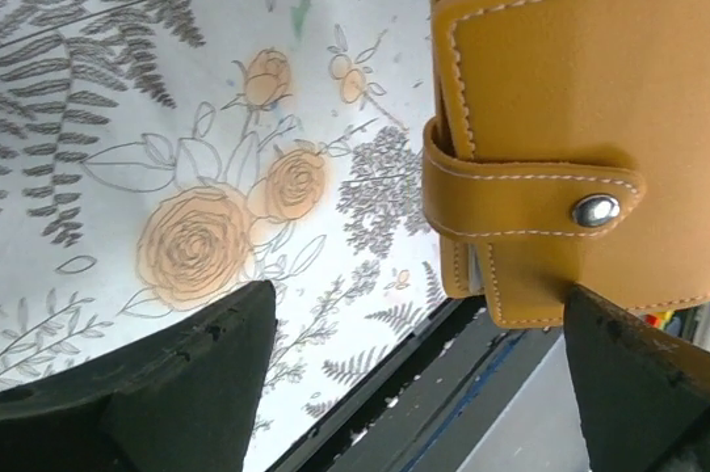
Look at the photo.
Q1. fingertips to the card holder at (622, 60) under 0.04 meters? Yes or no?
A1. No

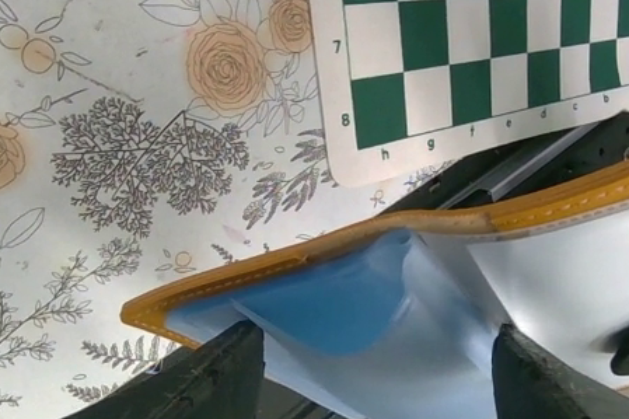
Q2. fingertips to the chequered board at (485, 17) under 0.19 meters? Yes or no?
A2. No

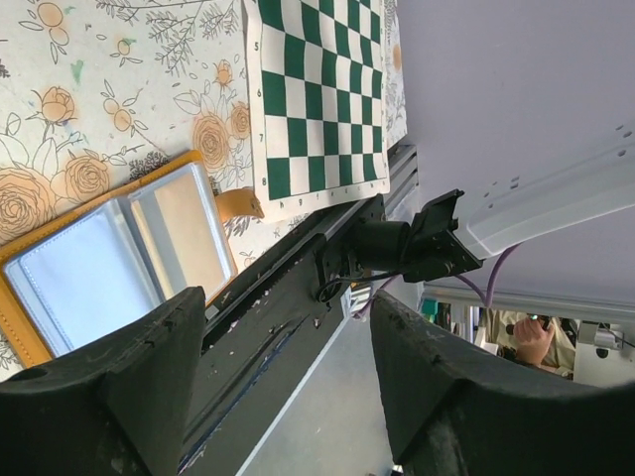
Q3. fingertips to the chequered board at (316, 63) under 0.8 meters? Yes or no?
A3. Yes

